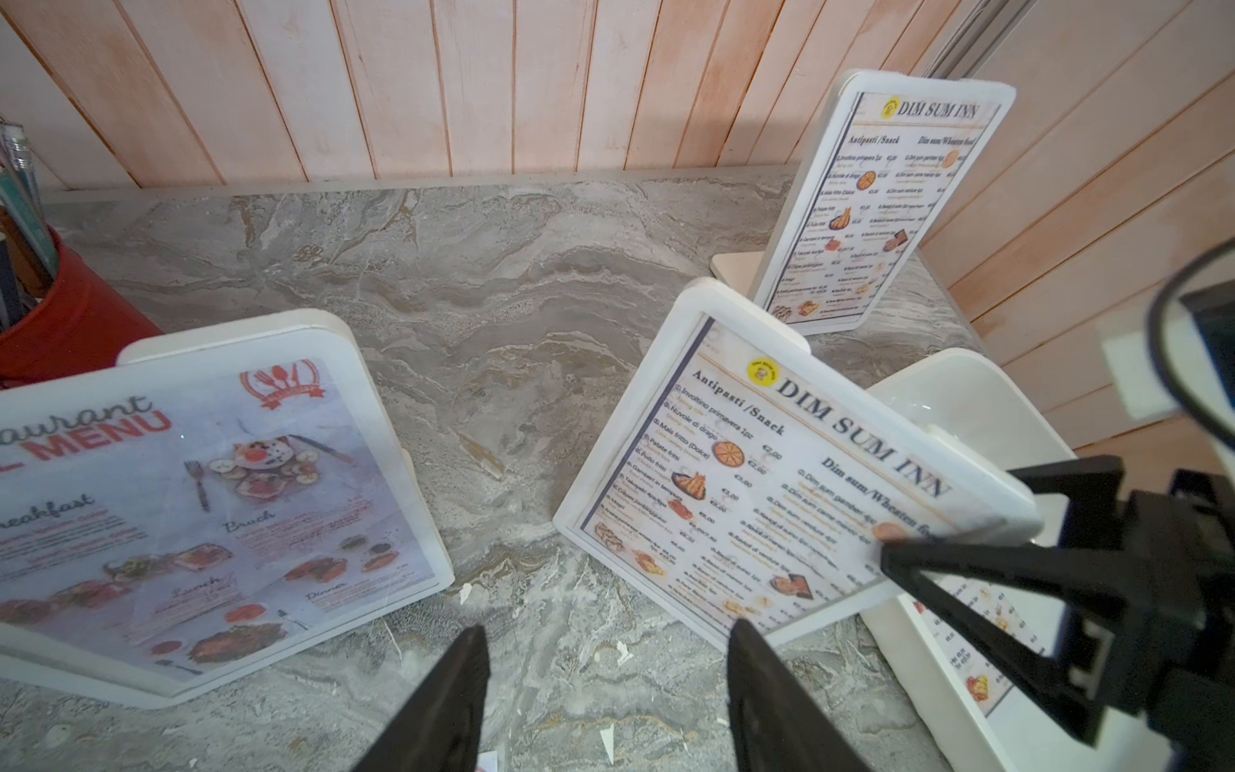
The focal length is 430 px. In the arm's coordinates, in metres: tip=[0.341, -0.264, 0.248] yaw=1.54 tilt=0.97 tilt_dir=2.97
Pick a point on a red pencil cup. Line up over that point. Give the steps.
Red pencil cup: pixel (100, 320)
Spot straight below the gripper: (537, 641)
Error right in the image ≈ -0.261 m
Error up in the image ≈ 0.149 m
Image right, in the arm's axes = (cos(yaw), sin(yaw)) = (cos(1.54), sin(1.54)) = (0.031, 1.000)
Image up, in the arm's axes = (-sin(yaw), cos(yaw)) = (-1.000, 0.031)
Move = error right · image right + error up · image up = -0.261 · (0.031, 1.000) + 0.149 · (-1.000, 0.031) = (-0.157, -0.256) m
Goal = tip + move = (0.341, -0.264) + (-0.157, -0.256) = (0.184, -0.520) m
Length of the move = √((-0.157)² + (-0.256)²) = 0.300 m
Lined up already (within 0.02 m)? 0.300 ≥ 0.02, so no
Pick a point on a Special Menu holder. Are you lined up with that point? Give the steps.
Special Menu holder: pixel (902, 137)
Spot straight below the gripper: (537, 641)
Error right in the image ≈ 0.233 m
Error up in the image ≈ 0.305 m
Image right, in the arm's axes = (cos(yaw), sin(yaw)) = (cos(1.54), sin(1.54)) = (0.031, 1.000)
Image up, in the arm's axes = (-sin(yaw), cos(yaw)) = (-1.000, 0.031)
Move = error right · image right + error up · image up = 0.233 · (0.031, 1.000) + 0.305 · (-1.000, 0.031) = (-0.298, 0.242) m
Goal = tip + move = (0.341, -0.264) + (-0.298, 0.242) = (0.043, -0.022) m
Length of the move = √((-0.298)² + 0.242²) = 0.384 m
Lined up (within 0.02 m)? 0.384 ≥ 0.02, so no
